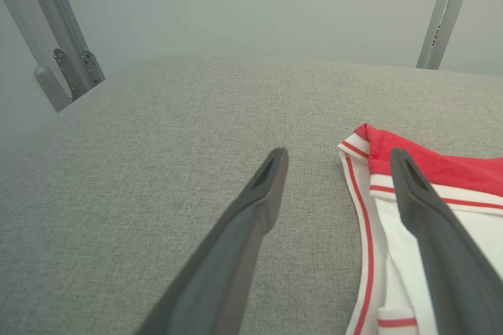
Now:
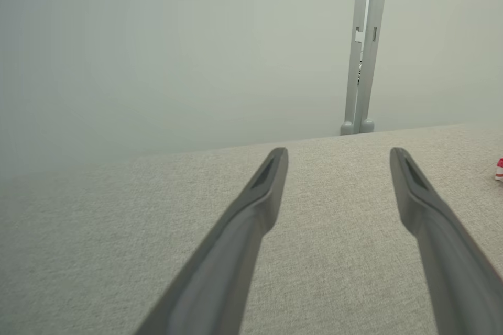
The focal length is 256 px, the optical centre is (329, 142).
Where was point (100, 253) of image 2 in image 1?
[260, 94]
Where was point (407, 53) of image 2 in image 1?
[492, 9]
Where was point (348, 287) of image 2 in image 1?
[421, 137]
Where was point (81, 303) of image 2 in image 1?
[256, 113]
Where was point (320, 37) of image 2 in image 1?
out of view
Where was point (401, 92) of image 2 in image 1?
[477, 49]
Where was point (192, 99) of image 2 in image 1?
[290, 28]
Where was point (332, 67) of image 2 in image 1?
[416, 14]
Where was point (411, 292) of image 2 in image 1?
[465, 149]
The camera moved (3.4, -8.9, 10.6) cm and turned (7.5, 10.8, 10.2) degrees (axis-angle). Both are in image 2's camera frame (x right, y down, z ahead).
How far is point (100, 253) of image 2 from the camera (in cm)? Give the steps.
Match in image 1: (260, 94)
Lens distortion: too large to triangulate
Depth: about 19.9 cm
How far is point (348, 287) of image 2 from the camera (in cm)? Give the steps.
Match in image 1: (421, 137)
Lens distortion: small
Without the rotation = (421, 137) rotated by (-7.5, -10.8, -10.2) degrees = (370, 159)
Disparity in y = 159 - 287 = -128 px
Pixels from centre = 159 - 142 = 17 px
Depth = (focal length * move down - pixels from centre * move ahead) / disparity = (256 * (-8.9) - 17 * 10.6) / (-128) = (-2278.4 - 180.2) / (-128) = -2458.6 / (-128) = 19.2 cm
